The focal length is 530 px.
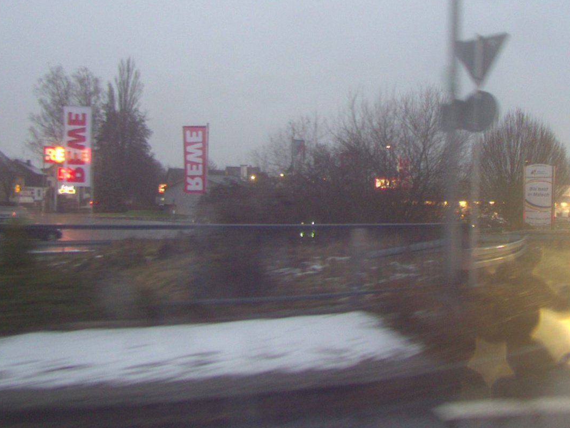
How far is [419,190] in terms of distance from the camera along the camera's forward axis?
22.7m

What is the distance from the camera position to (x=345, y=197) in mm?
21502

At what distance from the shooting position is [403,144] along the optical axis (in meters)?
23.0

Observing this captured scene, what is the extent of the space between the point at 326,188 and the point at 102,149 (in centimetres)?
5963

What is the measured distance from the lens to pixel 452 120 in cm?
608

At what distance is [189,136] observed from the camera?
3235 centimetres

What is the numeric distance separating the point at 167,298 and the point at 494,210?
1503 centimetres

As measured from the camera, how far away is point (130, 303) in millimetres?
14923

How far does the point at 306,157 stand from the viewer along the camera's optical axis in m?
22.8

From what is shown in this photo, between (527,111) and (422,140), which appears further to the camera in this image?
(527,111)

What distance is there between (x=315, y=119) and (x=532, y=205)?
31.5ft

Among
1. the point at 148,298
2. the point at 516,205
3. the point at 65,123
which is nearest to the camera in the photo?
the point at 148,298

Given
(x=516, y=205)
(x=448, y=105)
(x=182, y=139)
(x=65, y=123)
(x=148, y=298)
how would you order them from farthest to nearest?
(x=182, y=139) → (x=65, y=123) → (x=516, y=205) → (x=148, y=298) → (x=448, y=105)

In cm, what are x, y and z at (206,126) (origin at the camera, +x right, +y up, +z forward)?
(-479, 512, 3244)

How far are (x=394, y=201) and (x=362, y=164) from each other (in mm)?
2146

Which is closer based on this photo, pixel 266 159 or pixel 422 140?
pixel 422 140

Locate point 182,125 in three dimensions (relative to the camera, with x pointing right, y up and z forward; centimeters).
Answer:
(-619, 515, 3230)

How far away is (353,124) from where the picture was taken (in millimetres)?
21058

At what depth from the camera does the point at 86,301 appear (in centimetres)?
1648

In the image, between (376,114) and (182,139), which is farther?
(182,139)

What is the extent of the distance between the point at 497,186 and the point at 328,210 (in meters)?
8.03

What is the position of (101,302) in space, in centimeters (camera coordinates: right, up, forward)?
(-553, -256, 1627)

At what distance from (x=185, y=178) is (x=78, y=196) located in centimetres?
2570
